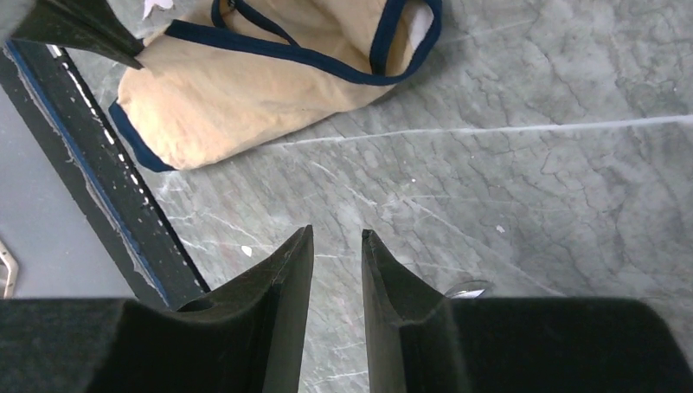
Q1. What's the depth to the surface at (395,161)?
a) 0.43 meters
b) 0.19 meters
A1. b

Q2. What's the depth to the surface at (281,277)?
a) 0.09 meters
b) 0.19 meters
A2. a

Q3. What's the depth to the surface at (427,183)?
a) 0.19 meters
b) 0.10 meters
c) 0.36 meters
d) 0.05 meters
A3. a

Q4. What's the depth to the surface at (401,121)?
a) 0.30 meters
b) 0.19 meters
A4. b

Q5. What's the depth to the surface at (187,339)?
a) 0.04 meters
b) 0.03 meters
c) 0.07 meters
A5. a

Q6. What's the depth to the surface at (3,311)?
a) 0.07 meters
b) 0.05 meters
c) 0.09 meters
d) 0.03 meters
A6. d

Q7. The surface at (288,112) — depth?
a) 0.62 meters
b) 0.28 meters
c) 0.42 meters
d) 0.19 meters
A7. d

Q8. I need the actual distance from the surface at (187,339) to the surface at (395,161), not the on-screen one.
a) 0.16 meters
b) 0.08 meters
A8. a

